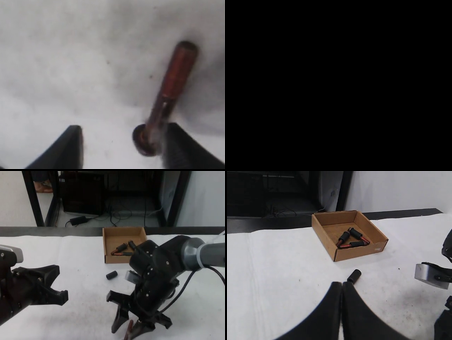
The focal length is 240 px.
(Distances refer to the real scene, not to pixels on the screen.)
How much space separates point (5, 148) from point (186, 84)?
0.25 metres

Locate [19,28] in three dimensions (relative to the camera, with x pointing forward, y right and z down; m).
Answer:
(0.143, -0.054, -0.032)

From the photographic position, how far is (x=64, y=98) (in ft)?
0.55

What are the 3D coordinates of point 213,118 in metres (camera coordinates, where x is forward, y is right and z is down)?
(0.119, 0.050, 0.017)

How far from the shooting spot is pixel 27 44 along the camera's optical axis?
149mm

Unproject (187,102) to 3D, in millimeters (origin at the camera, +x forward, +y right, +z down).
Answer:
(120, 38, 9)

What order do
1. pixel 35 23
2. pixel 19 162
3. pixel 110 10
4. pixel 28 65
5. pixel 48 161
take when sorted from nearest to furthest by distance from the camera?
pixel 48 161
pixel 110 10
pixel 35 23
pixel 28 65
pixel 19 162

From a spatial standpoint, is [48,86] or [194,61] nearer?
[194,61]

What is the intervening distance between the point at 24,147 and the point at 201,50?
22.0 cm

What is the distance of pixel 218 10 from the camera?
8.6cm

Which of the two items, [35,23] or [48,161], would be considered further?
[35,23]

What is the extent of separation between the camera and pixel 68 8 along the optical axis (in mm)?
116

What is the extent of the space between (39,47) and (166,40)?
0.259 feet

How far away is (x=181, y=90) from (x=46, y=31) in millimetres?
79

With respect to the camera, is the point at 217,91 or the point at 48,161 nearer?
the point at 48,161

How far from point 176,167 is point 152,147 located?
3.6cm

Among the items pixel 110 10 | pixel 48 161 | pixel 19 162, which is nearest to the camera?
pixel 48 161

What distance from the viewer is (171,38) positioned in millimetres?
102

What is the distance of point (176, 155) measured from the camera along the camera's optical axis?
0.10m

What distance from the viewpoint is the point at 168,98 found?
111mm

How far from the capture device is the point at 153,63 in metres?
0.11

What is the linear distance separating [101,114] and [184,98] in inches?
2.40

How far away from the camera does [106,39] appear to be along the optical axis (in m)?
0.12
